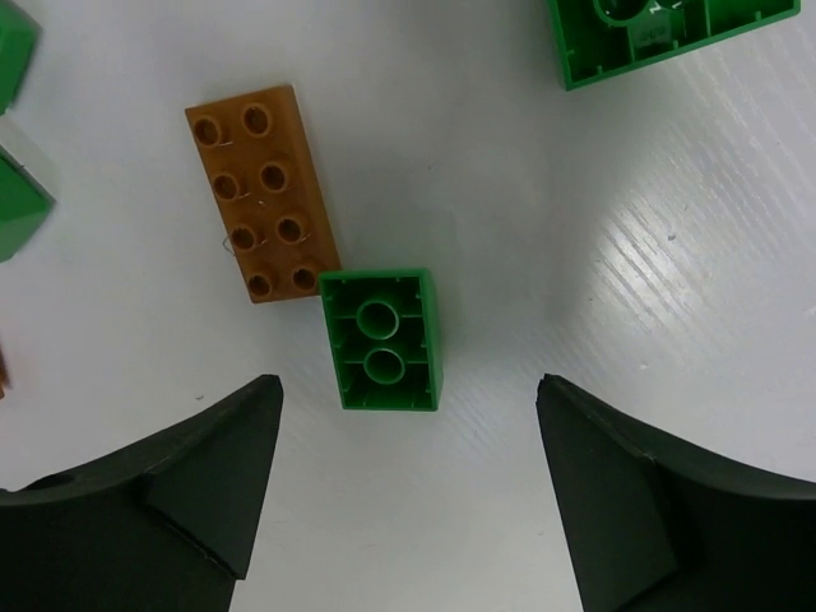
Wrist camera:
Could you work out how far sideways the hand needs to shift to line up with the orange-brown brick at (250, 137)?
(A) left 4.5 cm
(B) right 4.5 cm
(A)

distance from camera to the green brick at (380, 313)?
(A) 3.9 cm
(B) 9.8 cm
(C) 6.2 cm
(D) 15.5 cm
(D)

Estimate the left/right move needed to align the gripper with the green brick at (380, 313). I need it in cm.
Left 0.8 cm

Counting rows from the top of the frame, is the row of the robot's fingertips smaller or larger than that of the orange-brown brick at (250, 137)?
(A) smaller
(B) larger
(B)

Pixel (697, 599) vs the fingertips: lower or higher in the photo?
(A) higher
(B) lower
(B)

